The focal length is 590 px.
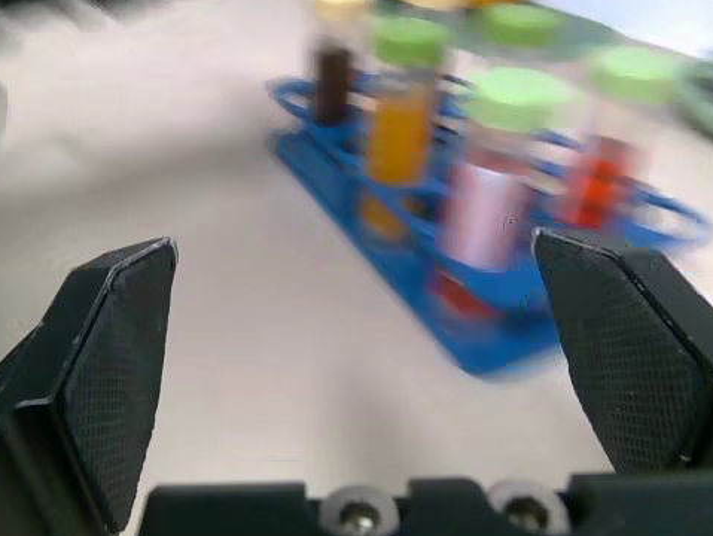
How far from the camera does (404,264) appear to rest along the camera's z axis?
0.301 m

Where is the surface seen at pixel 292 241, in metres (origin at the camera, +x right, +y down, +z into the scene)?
(-0.036, -0.015, 0.324)

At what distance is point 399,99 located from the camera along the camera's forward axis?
26.6cm

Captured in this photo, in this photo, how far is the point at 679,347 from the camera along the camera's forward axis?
0.070 meters

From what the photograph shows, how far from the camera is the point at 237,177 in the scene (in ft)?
1.227

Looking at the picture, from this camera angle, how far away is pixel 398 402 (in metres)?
0.239

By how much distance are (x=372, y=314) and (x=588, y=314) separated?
0.636ft

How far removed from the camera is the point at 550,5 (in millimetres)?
726

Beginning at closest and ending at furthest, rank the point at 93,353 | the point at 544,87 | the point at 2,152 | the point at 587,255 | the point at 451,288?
the point at 93,353, the point at 587,255, the point at 544,87, the point at 451,288, the point at 2,152

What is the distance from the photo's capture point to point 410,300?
282 mm

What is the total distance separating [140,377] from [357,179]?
230mm

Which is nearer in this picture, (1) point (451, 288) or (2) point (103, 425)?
(2) point (103, 425)

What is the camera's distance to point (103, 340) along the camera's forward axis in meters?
0.070

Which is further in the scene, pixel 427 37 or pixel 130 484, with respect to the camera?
pixel 427 37

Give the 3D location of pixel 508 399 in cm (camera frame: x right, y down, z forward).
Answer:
(6.1, 5.3, 24.3)

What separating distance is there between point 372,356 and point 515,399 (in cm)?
6.1

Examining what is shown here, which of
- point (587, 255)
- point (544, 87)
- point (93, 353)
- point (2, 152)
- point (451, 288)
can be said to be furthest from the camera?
point (2, 152)

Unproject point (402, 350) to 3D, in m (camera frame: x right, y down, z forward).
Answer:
(0.020, 0.036, 0.263)

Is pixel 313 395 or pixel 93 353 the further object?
pixel 313 395

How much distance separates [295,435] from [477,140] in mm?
128

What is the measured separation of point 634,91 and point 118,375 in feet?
0.721

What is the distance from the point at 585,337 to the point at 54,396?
0.073m

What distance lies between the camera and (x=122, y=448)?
0.074 m
